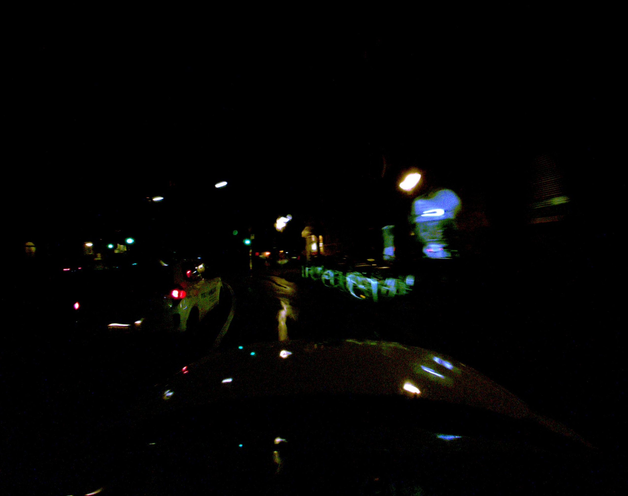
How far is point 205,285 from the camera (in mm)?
5222

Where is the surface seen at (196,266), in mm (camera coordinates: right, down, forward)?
(-2596, 397, 5363)

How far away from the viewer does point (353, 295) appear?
6.62 metres

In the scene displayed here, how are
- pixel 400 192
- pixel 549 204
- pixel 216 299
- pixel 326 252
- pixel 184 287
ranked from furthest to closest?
pixel 326 252, pixel 400 192, pixel 549 204, pixel 216 299, pixel 184 287

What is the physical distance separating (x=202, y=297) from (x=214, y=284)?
1102 mm

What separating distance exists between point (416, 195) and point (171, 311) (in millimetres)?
11038

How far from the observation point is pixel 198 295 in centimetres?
459

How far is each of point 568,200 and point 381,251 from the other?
8687 millimetres

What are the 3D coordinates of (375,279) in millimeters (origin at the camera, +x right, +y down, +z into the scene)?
(1664, 818, 6356)

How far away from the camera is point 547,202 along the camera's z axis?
6.51 m

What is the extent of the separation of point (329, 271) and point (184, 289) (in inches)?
216

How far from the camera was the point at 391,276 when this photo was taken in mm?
6002

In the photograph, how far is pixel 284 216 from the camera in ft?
198

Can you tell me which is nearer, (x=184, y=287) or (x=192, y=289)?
(x=184, y=287)

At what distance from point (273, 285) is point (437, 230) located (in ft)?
24.8

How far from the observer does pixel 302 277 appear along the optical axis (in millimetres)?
12054

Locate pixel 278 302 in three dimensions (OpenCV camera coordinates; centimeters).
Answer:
(-107, 161, 724)

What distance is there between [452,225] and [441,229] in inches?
22.6

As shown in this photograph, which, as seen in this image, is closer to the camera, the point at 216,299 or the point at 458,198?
the point at 216,299

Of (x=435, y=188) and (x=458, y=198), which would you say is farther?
(x=435, y=188)

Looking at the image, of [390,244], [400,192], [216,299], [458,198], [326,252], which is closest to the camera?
[216,299]

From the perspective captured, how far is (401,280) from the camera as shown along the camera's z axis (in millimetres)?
6252

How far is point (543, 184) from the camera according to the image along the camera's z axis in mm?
6557
